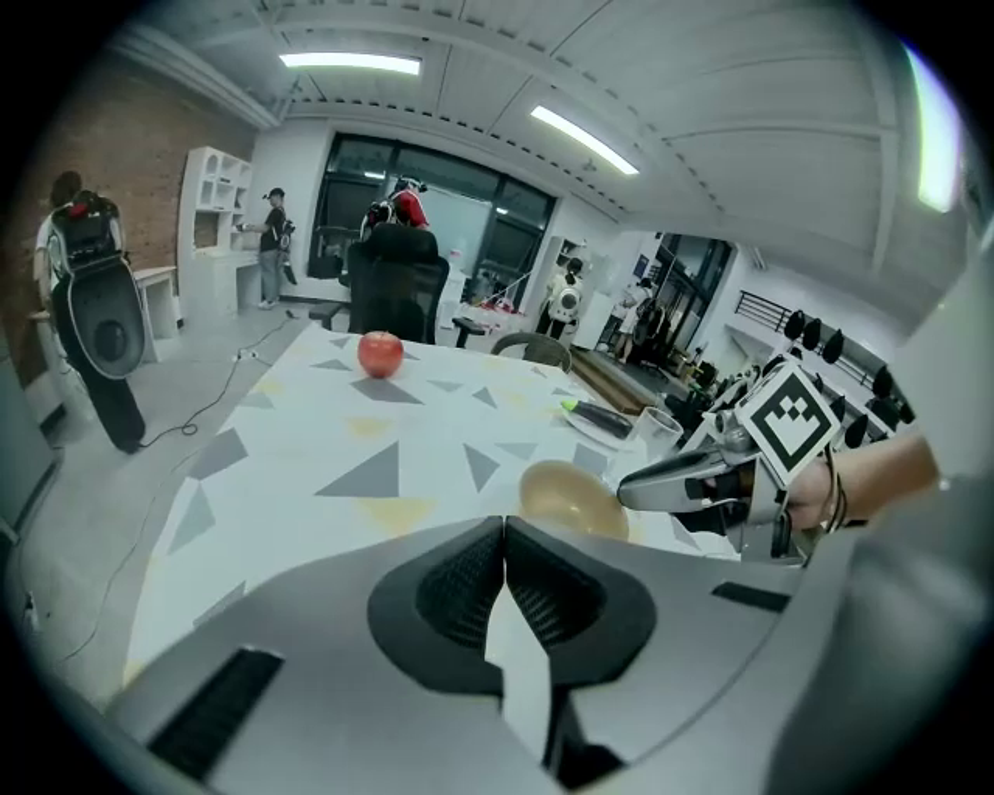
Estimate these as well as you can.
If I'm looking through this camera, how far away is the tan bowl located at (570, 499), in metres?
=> approx. 0.255 metres
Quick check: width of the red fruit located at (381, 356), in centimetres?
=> approx. 7.5 centimetres
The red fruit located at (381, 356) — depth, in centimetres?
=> approx. 35.6 centimetres
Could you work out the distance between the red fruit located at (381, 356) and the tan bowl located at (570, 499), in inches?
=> approx. 13.7 inches
